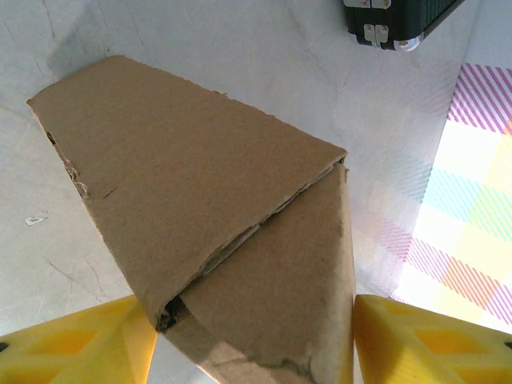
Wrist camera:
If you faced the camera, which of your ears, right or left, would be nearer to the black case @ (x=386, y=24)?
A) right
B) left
B
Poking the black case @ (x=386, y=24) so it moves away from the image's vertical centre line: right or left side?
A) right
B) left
B
